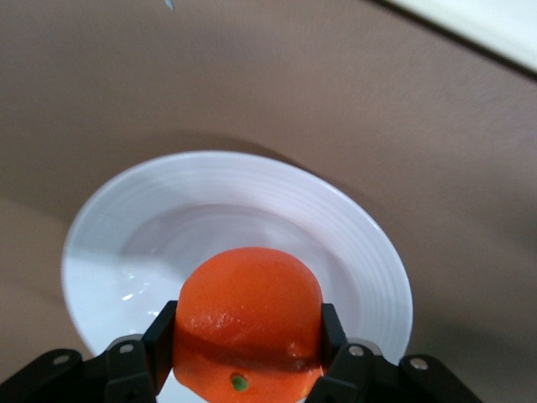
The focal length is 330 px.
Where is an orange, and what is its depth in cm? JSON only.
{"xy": [247, 332], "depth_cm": 12.4}
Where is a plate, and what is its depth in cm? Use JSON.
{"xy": [176, 210], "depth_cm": 19.7}
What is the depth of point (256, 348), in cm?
12.3
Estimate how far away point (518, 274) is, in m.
0.200
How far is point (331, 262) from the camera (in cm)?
19.8
